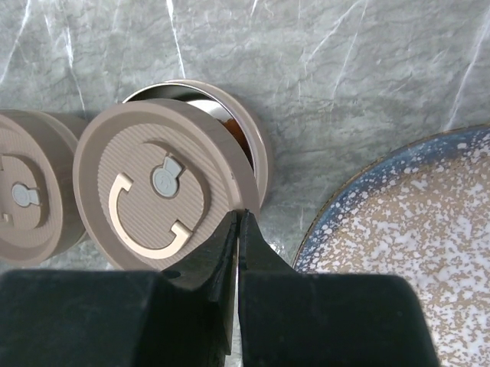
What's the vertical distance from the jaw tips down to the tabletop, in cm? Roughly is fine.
~9 cm.

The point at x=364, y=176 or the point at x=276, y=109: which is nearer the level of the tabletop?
The point at x=276, y=109.

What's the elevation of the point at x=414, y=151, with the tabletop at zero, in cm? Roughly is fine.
~2 cm.

